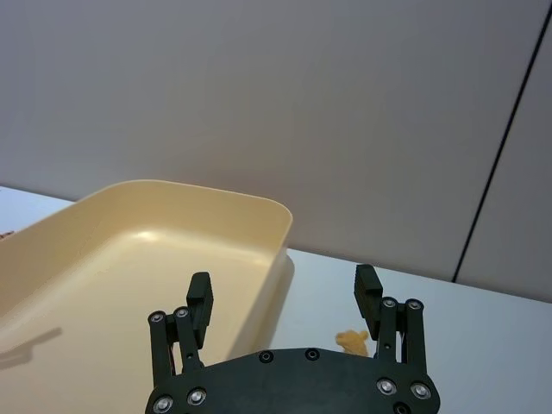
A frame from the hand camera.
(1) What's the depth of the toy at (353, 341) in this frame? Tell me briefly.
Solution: It's about 0.262 m away.
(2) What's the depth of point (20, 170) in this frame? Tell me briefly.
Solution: It's about 0.554 m away.
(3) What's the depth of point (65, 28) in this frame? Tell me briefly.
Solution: It's about 0.436 m away.
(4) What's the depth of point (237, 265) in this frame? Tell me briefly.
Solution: It's about 0.433 m away.
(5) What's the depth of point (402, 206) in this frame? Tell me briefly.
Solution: It's about 0.425 m away.
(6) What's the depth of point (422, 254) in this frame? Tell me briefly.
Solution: It's about 0.443 m away.
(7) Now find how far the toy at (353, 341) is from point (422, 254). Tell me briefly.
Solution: Around 0.227 m.
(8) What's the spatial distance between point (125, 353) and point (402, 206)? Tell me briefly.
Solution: roughly 0.346 m
